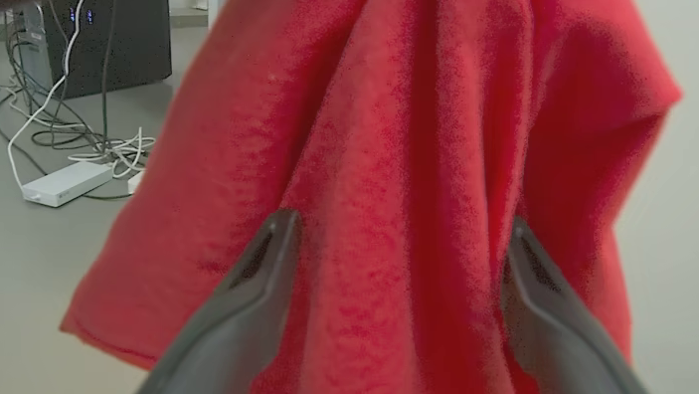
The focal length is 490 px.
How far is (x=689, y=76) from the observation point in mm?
492

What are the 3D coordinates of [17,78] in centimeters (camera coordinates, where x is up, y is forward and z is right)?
(42.3, 182.6, -118.2)

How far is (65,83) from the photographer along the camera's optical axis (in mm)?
1770

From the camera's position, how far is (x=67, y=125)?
62.18 inches

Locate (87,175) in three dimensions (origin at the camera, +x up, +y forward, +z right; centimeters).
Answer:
(5.2, 126.7, -64.8)

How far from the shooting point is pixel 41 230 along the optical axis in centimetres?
107.6

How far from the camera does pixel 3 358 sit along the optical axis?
0.764 meters

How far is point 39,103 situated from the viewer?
5.619 ft

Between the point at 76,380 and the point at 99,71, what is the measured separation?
1431 millimetres

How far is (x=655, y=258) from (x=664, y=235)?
33 mm

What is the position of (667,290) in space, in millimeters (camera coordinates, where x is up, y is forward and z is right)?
(-118, 573, 401)

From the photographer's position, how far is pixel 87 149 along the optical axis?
144.1 centimetres

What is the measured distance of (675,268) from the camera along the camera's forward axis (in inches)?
22.08

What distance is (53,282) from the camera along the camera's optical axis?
0.934 m
